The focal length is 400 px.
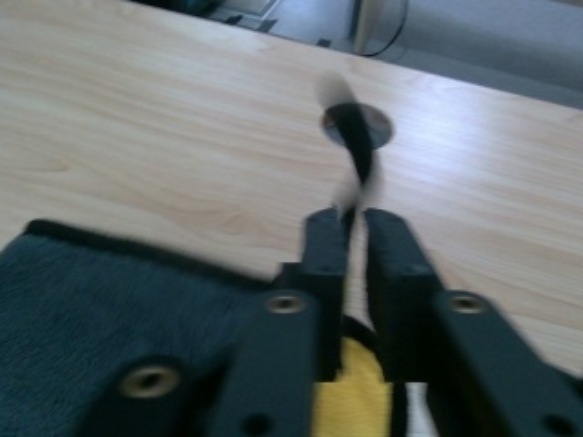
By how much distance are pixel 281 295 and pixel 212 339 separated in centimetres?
11.8

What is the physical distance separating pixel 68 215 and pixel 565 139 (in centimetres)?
32.0

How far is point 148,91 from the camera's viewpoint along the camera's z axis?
28.2 centimetres

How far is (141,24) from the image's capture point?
335 mm

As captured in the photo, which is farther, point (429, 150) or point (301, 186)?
point (429, 150)

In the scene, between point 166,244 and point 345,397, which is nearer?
point 345,397

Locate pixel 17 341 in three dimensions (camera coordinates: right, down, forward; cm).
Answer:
(-11.6, 5.2, 17.6)

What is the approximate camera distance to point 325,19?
1659 millimetres

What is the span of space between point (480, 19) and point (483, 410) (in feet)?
6.619

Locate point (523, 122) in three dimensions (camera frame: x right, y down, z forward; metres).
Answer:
(0.169, -0.070, 0.275)

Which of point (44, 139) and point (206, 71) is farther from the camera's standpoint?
point (206, 71)

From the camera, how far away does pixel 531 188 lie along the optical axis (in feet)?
0.777

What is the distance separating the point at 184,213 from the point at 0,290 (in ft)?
0.290

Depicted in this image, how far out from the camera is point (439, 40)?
5.083ft

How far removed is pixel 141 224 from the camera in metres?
0.215

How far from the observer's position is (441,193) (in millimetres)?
233

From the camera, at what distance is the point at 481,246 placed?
8.30 inches

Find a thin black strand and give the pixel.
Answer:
(354, 144)
